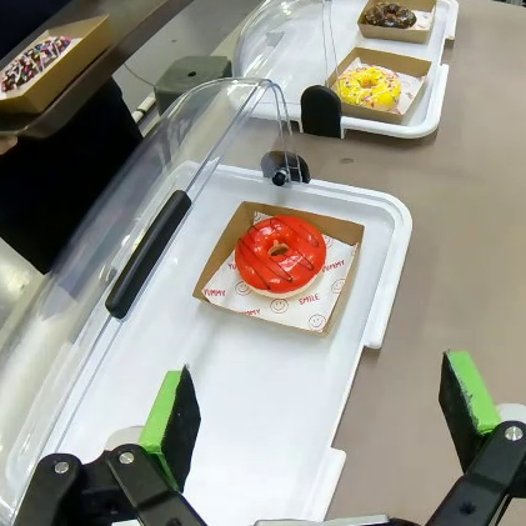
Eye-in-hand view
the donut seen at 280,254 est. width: 9 cm.
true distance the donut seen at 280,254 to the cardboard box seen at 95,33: 29 cm.
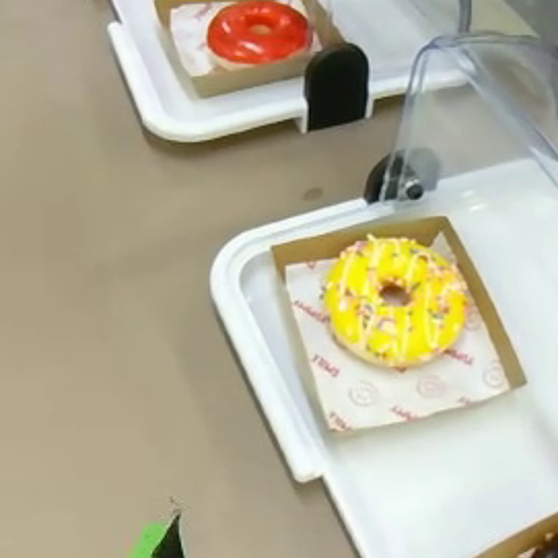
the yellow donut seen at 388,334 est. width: 9 cm.
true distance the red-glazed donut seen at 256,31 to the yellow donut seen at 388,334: 32 cm.
